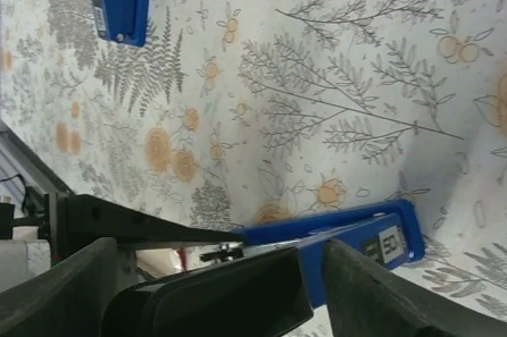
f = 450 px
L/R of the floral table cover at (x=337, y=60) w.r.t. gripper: right
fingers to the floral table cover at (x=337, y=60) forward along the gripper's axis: 135 mm
